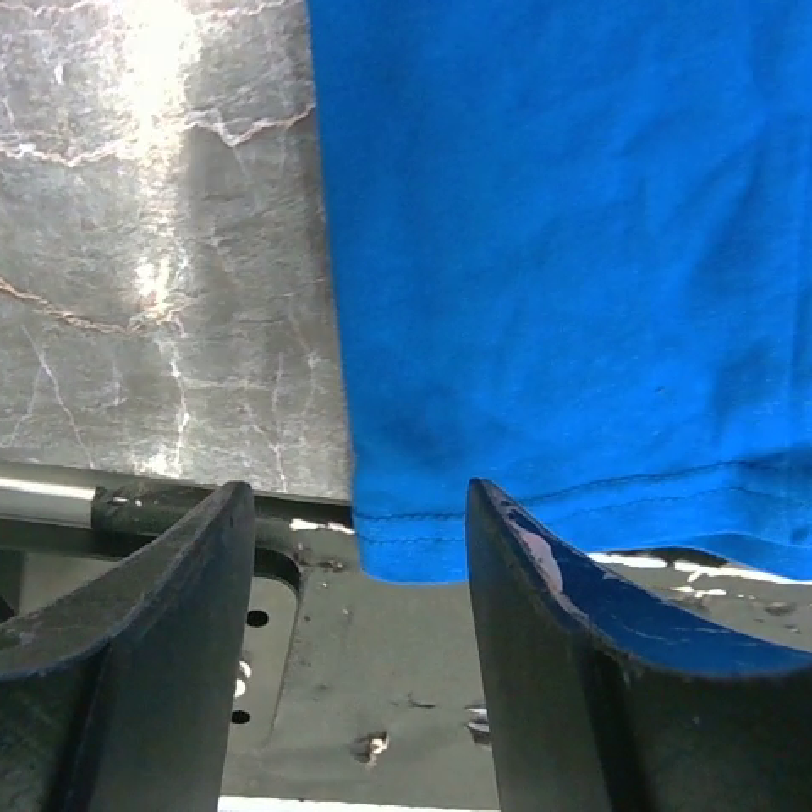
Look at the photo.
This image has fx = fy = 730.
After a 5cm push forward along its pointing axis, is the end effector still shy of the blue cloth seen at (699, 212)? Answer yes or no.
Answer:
no
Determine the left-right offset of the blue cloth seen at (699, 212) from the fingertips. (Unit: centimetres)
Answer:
right 6.6cm
